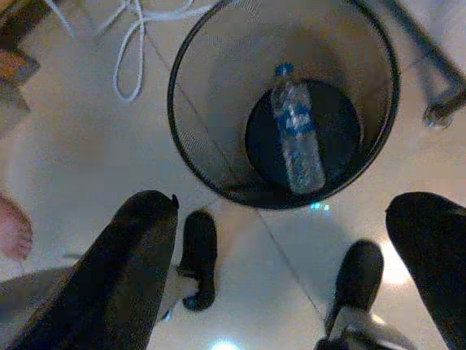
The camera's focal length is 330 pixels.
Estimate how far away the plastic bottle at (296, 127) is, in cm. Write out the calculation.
Actual size ≈ 5.3 cm
Edge pixels: (279, 131), (313, 124)
Apparent size = sqrt((313 - 279)^2 + (131 - 124)^2) = 35 px
Depth = focal length * actual size / apparent size = 330 * 5.3 / 35 = 50.0 cm
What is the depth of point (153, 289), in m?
0.081
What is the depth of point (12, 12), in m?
0.675
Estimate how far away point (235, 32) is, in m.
0.406
